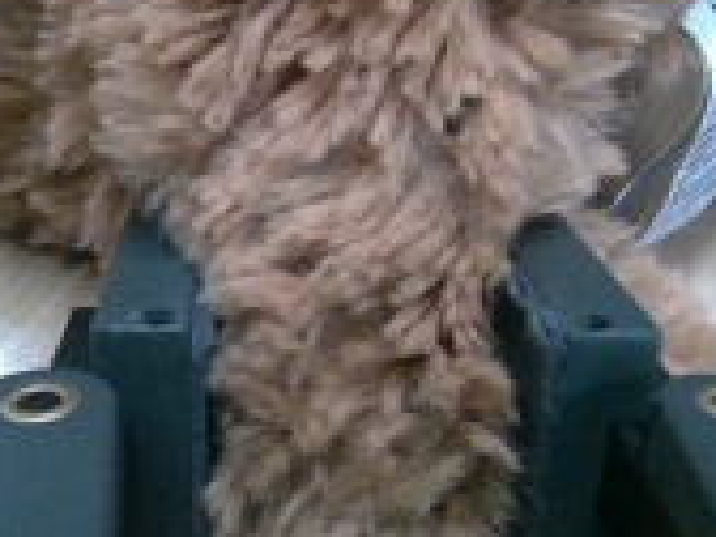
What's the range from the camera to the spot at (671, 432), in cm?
7cm

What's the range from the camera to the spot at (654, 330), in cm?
8cm

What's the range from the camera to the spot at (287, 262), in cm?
8cm

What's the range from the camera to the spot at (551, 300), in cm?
8cm

